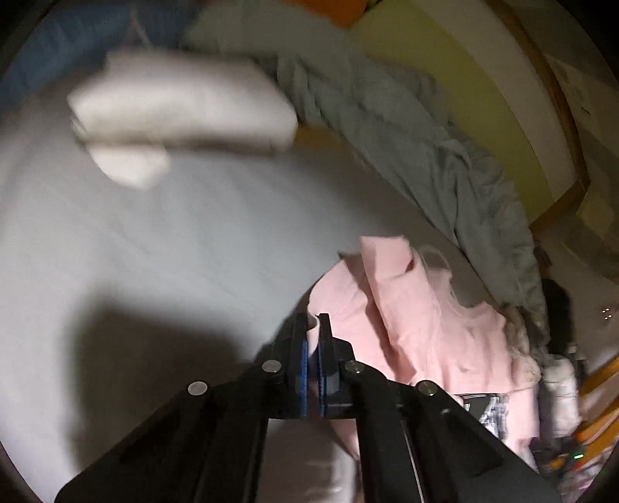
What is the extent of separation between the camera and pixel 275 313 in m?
0.13

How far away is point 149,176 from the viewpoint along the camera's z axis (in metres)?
0.12

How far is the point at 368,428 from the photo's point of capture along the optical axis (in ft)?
0.16

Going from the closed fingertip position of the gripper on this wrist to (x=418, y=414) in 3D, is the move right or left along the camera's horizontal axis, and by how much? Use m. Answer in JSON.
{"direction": "right", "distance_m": 0.034}

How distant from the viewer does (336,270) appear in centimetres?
16.9

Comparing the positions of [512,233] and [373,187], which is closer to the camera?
[373,187]

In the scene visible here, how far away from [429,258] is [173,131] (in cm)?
37.3

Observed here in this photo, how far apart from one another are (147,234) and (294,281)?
9.1cm

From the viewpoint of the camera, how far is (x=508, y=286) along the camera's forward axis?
1.613 ft

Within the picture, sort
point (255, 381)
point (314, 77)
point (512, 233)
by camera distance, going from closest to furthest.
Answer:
point (255, 381) < point (314, 77) < point (512, 233)

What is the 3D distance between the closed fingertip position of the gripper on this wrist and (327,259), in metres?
0.06

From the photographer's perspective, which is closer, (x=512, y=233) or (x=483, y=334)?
(x=483, y=334)

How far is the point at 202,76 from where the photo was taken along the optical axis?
13.6 centimetres

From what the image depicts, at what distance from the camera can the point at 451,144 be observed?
0.46m

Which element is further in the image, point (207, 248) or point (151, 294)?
point (207, 248)

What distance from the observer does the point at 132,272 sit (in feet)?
0.29

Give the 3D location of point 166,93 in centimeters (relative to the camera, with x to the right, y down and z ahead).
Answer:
(-9.6, -11.2, 11.1)

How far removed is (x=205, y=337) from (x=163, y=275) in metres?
0.04

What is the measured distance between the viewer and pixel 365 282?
0.17 metres

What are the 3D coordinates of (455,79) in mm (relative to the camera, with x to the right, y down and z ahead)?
(573, -699, 593)

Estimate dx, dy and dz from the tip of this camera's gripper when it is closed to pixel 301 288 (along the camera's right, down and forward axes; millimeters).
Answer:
(-4, -17, 17)

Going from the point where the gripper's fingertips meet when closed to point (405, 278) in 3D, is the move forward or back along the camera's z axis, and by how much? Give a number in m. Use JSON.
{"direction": "forward", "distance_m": 0.022}

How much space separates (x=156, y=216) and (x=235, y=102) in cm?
10.9

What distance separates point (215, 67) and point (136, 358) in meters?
0.24

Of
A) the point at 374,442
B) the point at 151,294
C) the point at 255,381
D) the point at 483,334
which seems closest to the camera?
the point at 374,442

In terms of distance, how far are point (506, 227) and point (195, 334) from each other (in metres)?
0.93

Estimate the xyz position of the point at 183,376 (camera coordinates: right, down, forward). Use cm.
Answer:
(-5.2, 4.9, 8.1)
